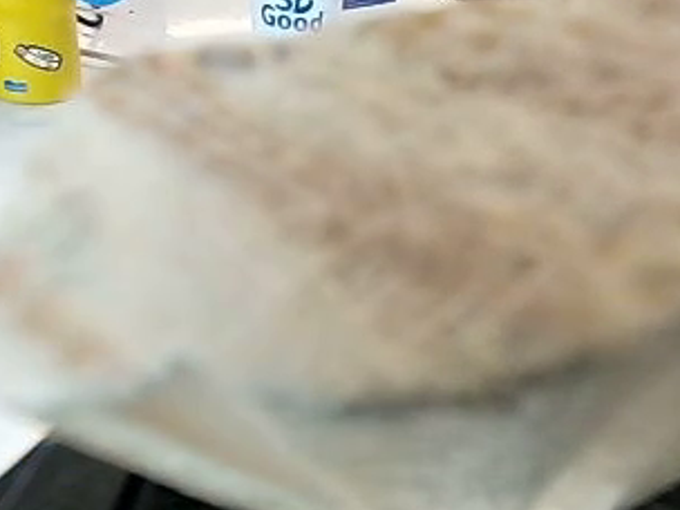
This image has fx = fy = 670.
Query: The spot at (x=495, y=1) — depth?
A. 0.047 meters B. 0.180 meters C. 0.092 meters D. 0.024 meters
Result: A
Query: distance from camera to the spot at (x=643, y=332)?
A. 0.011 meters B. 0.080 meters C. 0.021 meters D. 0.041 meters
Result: D
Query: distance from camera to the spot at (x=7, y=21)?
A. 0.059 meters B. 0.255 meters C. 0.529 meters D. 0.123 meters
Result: C
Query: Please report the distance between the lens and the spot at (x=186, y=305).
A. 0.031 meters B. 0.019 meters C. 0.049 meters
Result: C
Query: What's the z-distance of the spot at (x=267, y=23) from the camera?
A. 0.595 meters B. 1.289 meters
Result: A
